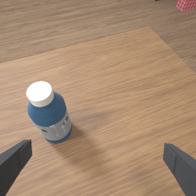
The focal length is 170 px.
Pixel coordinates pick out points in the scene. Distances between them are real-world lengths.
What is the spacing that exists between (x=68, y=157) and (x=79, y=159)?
0.056 ft

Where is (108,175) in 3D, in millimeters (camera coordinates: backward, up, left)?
(-253, -117, -16)

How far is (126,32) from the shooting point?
1.495ft

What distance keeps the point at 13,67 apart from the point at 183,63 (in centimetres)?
39.2

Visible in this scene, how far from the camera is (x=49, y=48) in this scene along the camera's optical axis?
6.020ft

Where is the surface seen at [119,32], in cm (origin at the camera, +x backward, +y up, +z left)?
(-198.9, 77.0, -24.6)

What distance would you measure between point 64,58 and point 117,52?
0.131 metres

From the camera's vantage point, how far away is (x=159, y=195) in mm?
239

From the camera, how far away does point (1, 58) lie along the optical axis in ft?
5.714

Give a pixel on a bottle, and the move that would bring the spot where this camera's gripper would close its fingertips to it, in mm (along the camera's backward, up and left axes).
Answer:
(48, 112), offset (-87, 19, 62)

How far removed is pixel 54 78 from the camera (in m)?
0.364

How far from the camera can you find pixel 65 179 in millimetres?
249

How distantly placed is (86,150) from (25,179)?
100 millimetres

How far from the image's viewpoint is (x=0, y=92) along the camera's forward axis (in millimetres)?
341

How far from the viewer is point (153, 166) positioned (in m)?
0.261
